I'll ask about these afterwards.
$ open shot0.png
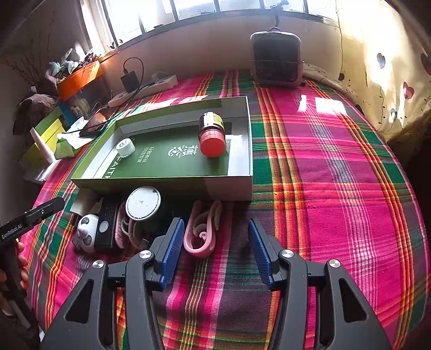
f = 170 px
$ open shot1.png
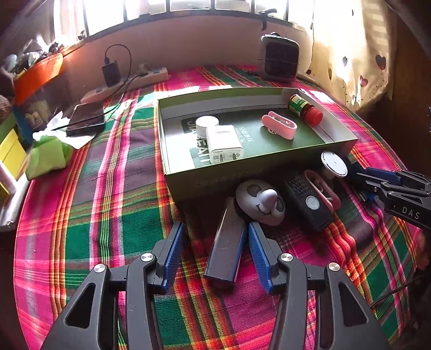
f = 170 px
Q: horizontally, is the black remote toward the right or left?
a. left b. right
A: b. right
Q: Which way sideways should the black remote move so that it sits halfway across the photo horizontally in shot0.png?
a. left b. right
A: b. right
